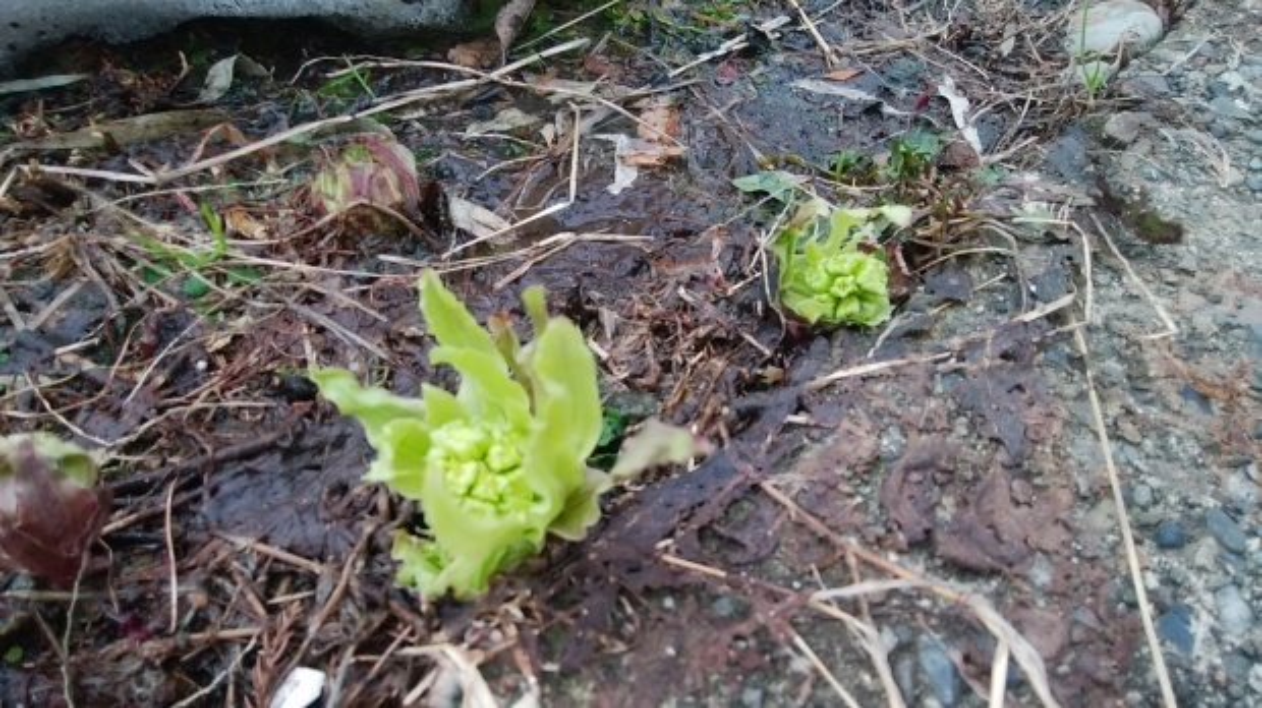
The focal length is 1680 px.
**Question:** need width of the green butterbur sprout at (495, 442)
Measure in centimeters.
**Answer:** I'd estimate 7.6 cm.

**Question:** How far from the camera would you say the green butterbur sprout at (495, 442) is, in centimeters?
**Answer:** It's about 42.2 cm away.

